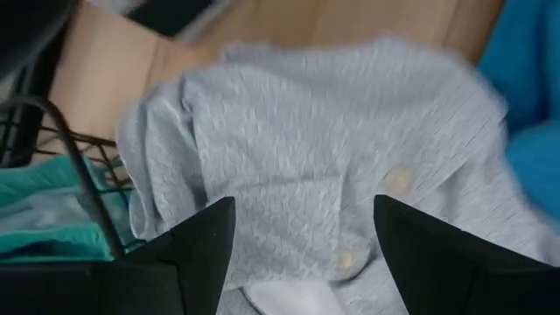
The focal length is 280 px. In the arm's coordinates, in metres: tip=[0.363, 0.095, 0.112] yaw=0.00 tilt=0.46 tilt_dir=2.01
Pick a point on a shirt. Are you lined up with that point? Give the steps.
Shirt: at (297, 166)
Going straight down, the gripper lands at: (318, 200)
Gap right in the picture: about -0.009 m
Gap up in the picture: about 0.018 m
Picture right, in the arm's axes = (cos(yaw), sin(yaw)) = (cos(0.00), sin(0.00)) = (1.000, 0.000)
Picture up, in the arm's axes = (-sin(yaw), cos(yaw)) = (0.000, 1.000)
Move = gap right * picture right + gap up * picture up = -0.009 * (1.000, 0.000) + 0.018 * (0.000, 1.000) = (-0.009, 0.018) m
Goal = tip + move = (0.363, 0.095) + (-0.009, 0.018) = (0.354, 0.113) m
Length of the move = sqrt((-0.009)^2 + 0.018^2) = 0.02012 m
Lined up (within 0.02 m)? 0.02012 >= 0.02, so no
